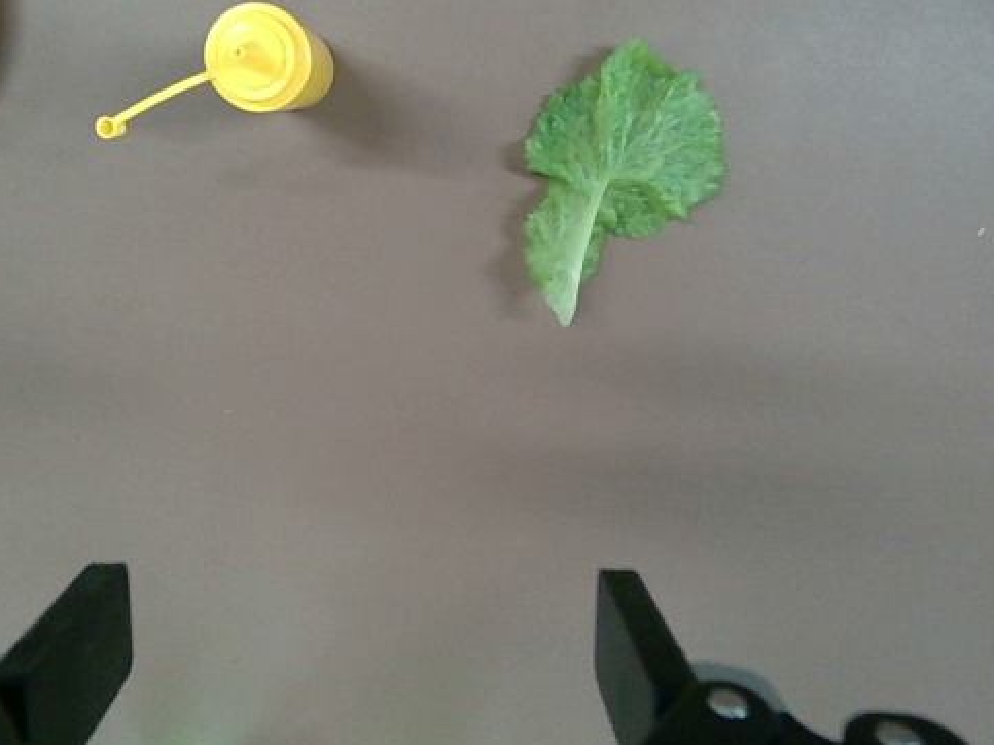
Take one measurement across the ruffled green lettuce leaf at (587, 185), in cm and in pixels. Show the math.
Physical size: about 14.5 cm
Opposite edges: (525, 241), (700, 85)
Apparent size = sqrt((700 - 525)^2 + (241 - 85)^2) = 234 px
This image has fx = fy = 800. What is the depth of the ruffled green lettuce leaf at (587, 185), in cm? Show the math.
Distance = focal length * physical size / apparent size = 800 * 14.5 / 234 = 49.6 cm
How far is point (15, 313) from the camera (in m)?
0.527
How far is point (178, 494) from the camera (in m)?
0.560
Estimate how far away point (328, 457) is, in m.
0.555
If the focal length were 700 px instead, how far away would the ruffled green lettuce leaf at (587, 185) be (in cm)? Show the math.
Distance = focal length * physical size / apparent size = 700 * 14.5 / 234 = 43.4 cm
